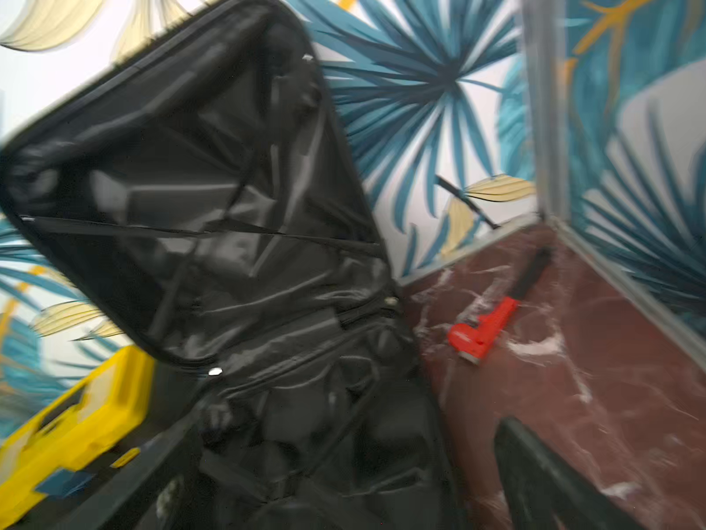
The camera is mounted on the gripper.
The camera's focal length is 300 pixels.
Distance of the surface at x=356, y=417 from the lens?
44.5 centimetres
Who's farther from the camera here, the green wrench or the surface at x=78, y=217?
There isn't a green wrench in this view.
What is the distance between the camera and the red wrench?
44.9 centimetres
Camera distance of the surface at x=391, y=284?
44.2 centimetres
